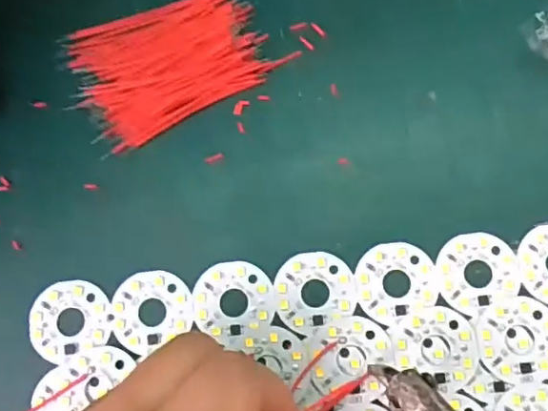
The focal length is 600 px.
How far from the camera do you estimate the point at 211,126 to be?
241 mm

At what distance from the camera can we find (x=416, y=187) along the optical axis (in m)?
0.234

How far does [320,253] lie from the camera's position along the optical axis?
0.230 metres

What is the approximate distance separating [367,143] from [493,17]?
0.249 feet

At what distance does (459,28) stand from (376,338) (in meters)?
0.130

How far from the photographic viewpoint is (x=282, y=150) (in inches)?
9.38

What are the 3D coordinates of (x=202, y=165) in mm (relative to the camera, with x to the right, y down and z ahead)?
(-28, -16, 238)

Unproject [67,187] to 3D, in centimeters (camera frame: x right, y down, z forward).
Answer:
(-8.1, -0.7, 24.0)

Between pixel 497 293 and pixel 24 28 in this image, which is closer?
pixel 497 293

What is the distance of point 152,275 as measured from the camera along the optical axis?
0.232 meters

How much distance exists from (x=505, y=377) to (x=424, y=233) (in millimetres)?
59

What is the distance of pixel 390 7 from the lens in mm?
252

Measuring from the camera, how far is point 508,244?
0.227m

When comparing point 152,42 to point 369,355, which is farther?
point 152,42

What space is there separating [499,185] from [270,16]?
0.116 m

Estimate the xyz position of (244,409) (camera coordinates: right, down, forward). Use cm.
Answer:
(-0.8, 5.9, 17.4)

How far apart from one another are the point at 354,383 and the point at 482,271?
64mm

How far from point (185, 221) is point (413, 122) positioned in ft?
0.322

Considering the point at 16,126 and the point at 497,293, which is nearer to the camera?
the point at 497,293

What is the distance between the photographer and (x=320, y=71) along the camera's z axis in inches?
9.67

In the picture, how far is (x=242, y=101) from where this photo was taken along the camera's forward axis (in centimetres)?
24.4
